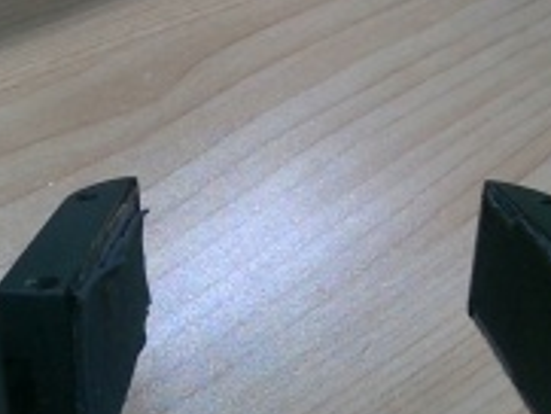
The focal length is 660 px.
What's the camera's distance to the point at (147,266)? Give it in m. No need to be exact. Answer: around 0.15 m
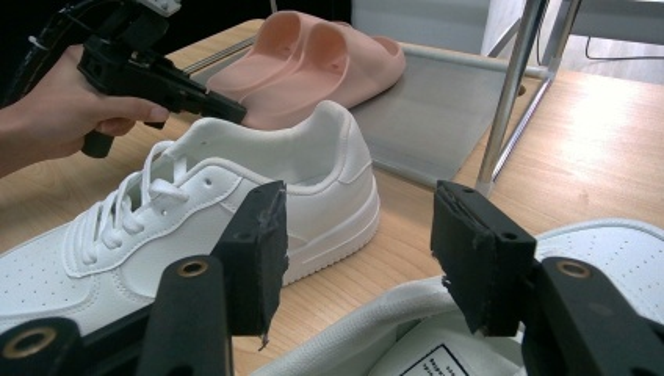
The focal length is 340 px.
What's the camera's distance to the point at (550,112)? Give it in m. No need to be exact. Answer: around 0.37 m
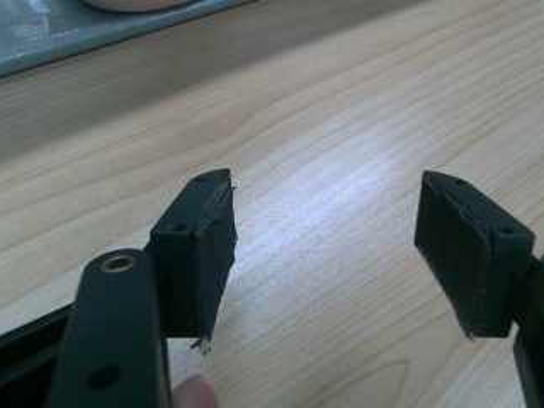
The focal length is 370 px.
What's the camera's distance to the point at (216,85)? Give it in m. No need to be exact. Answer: around 0.19 m
